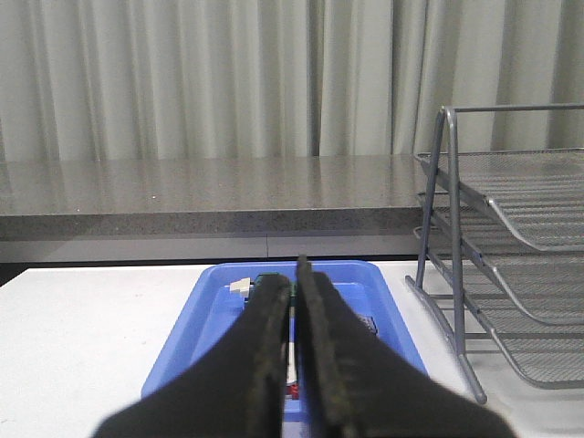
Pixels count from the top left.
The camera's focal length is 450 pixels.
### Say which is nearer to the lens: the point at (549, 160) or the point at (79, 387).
That's the point at (79, 387).

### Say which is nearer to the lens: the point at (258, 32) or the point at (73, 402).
That's the point at (73, 402).

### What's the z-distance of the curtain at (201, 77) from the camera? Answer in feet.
It's roughly 4 ft from the lens.

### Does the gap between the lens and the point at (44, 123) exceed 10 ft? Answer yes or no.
No.

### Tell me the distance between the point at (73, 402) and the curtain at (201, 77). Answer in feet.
That's roughly 3 ft.

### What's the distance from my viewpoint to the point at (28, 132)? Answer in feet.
I'd say 4 ft.

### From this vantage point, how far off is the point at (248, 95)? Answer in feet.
Roughly 4 ft from the viewpoint.

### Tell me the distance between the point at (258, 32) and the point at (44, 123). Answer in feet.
They're about 2 ft apart.

